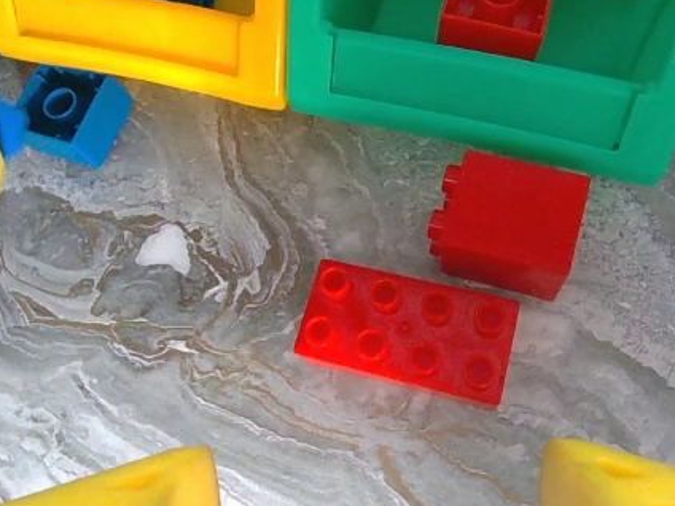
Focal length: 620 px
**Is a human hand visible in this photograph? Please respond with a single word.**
No

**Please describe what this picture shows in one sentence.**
The picture shows red and blue toy building bricks near a yellow bin and a green bin on a marbled grey surface, with two yellow gripper tips at the bottom edge.

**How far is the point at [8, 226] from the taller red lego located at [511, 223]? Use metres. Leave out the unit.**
0.192

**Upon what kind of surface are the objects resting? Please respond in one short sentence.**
The objects rest on a grey surface with a swirling, marble-like pattern.

